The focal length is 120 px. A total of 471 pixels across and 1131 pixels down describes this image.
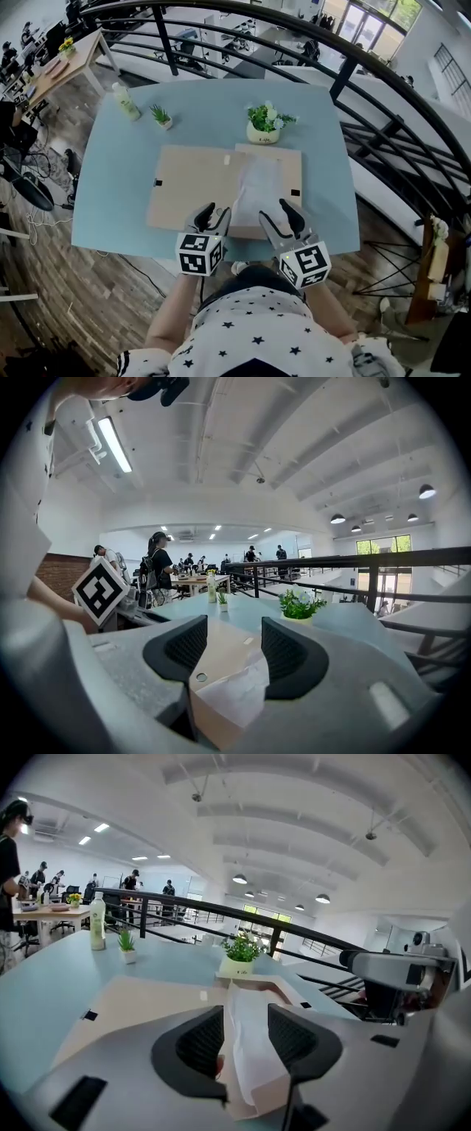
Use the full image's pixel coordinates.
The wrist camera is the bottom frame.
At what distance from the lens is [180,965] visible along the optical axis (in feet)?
1.465

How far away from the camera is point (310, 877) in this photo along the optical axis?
4474 millimetres

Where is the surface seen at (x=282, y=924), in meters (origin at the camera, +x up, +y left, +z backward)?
(0.137, -0.360, -0.896)

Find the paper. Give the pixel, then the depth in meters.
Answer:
(250,1052), 0.160 meters

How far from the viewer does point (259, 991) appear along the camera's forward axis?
361mm

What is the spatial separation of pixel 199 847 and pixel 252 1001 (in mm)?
4870

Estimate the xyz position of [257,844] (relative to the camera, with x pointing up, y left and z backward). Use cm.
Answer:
(353.8, -70.3, -377.1)

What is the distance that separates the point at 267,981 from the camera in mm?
356

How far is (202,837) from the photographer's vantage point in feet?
11.457

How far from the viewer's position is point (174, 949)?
576 mm

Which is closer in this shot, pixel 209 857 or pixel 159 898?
pixel 159 898

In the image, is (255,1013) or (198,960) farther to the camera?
(198,960)

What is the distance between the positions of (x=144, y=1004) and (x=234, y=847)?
559.3cm

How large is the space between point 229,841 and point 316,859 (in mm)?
3237

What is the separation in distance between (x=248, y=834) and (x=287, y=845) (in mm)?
1335

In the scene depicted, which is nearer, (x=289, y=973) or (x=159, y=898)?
(x=289, y=973)

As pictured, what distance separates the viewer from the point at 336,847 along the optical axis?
2489 mm

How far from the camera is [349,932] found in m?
3.765
